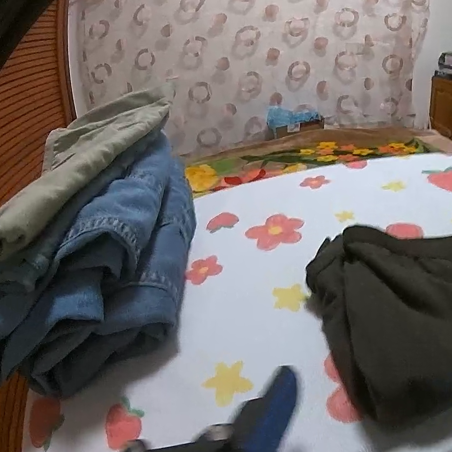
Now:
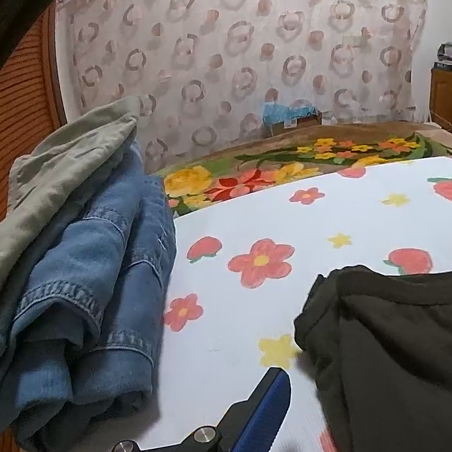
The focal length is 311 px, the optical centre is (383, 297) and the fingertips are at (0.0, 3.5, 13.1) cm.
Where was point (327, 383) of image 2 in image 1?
[332, 313]
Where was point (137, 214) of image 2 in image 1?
[166, 186]
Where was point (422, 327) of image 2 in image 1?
[413, 271]
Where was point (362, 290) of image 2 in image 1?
[364, 240]
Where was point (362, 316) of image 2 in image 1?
[364, 257]
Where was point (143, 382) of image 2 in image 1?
[169, 316]
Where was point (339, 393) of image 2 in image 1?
[342, 318]
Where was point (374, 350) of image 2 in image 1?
[373, 282]
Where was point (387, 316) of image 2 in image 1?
[384, 260]
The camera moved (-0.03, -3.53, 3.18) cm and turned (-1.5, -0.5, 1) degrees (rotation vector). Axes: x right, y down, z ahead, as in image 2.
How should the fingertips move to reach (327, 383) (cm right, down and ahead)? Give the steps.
In image 1: (332, 313)
Lens distortion: small
Without the rotation = (332, 313) rotated by (1.5, 0.5, -1) degrees = (335, 306)
Disparity in y = 306 − 383 = -77 px
Pixels from centre = 306 − 297 = 9 px
Depth = (focal length × move down − pixels from centre × move ahead) / disparity = (311 × (-3.53) − 9 × 3.18) / (-77) = (-1097.83 − 28.62) / (-77) = -1126.45 / (-77) = 14.6 cm
Right of the camera = (x − centre x) × depth / focal length = (327 − 383) × 14.6 / 311 = -2.6 cm
Down from the camera = (y − centre y) × depth / focal length = (383 − 297) × 14.6 / 311 = 4.0 cm
Offset = (right, down, depth) − fingertips = (-2.6, 4.0, 14.6) − (0.0, 3.5, 13.1) = (-2.6, 0.5, 1.5) cm
Between the fingers? maybe
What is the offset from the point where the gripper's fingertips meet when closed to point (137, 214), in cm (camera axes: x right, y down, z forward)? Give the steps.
In image 1: (166, 186)
Lens distortion: too large to triangulate
Depth by eye ≈ 17.8 cm
Right of the camera ≈ -19.0 cm
Down from the camera ≈ -6.4 cm
Offset = (right, down, depth) − fingertips = (-19.0, -6.4, 17.8) − (0.0, 3.5, 13.1) = (-19.0, -9.9, 4.7) cm
Between the fingers? no
